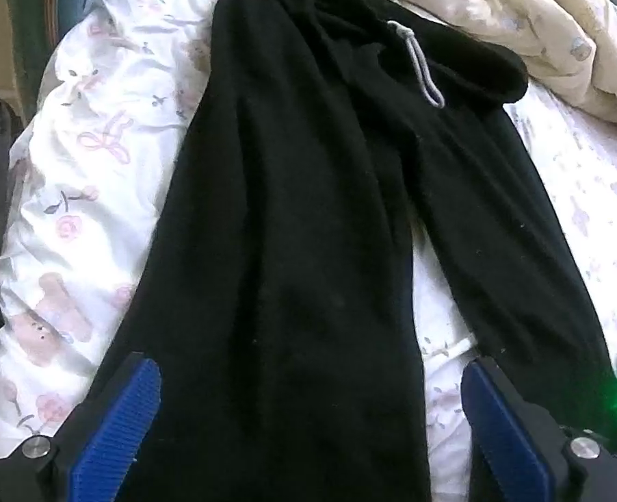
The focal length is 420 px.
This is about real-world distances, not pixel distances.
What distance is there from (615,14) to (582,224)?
1.701ft

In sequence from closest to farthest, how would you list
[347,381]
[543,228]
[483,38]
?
[347,381] → [543,228] → [483,38]

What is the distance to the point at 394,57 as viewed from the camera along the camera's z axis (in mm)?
482

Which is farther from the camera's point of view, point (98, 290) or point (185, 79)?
point (185, 79)

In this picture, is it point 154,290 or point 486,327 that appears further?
point 486,327

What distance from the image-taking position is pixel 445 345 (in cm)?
36.9

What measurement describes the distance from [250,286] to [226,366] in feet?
0.198

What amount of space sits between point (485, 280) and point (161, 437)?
0.328 m

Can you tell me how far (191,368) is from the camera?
258mm

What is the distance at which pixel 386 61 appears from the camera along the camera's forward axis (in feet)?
1.572

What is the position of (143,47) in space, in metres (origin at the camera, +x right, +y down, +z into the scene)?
(-0.163, -0.200, 0.358)

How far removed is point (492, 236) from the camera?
0.423 meters

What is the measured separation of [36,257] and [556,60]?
87.1 cm

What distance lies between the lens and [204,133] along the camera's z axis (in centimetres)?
34.7

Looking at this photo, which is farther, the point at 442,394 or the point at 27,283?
the point at 442,394

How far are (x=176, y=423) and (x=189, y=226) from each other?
14.1 centimetres

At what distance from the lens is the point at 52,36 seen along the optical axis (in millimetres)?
317

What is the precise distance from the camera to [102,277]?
263mm

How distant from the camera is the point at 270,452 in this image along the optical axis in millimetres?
256

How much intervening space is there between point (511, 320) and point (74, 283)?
39.0cm

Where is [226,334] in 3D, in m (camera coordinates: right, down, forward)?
(-0.055, 0.056, 0.277)

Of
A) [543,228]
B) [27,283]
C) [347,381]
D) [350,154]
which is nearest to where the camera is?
[27,283]

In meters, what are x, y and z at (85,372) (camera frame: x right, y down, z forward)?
(-0.141, 0.077, 0.232)
